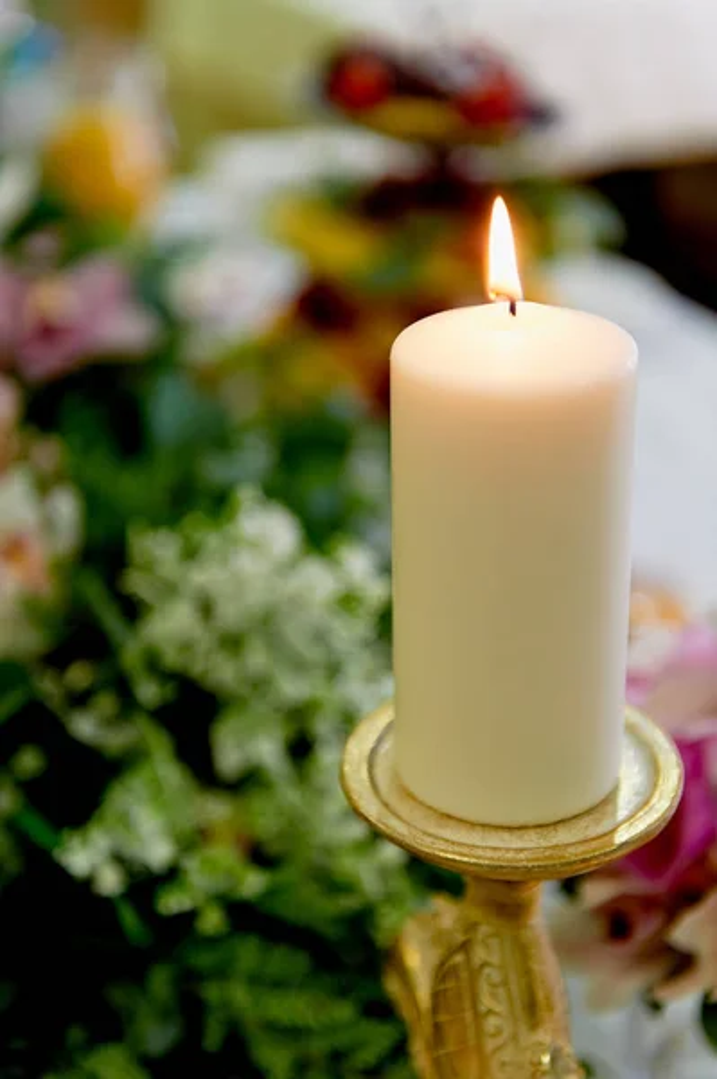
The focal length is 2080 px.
- What is the depth value of the candle holder rim located at (518, 844)? A rough figure will do.
- 592 millimetres.
- Looking at this photo, what's the depth of the pink flower located at (615, 946)? A rough figure will do.
- 749 millimetres.
- Is the white blossom cluster located at (257, 615) or is the white pillar candle located at (511, 558) the farther one from the camera?
- The white blossom cluster.
- Quick one: depth of the spot at pixel (259, 770)? A rough figure will do.
- 837 millimetres.
- Say which is more distant from the camera: the spot at pixel (570, 499) or the spot at pixel (338, 855).
- The spot at pixel (338, 855).
- How far is the candle holder rim located at (518, 844) located from the pink flower located at (615, 946)? A rough figure will do.
- 175 millimetres.
- Please estimate how far the white blossom cluster located at (257, 615) lies from the white pillar candle located at (511, 558). A rough figure will do.
- 266 millimetres.
- distance from camera to the spot at pixel (593, 558)? A rough figure will do.
- 585 millimetres.
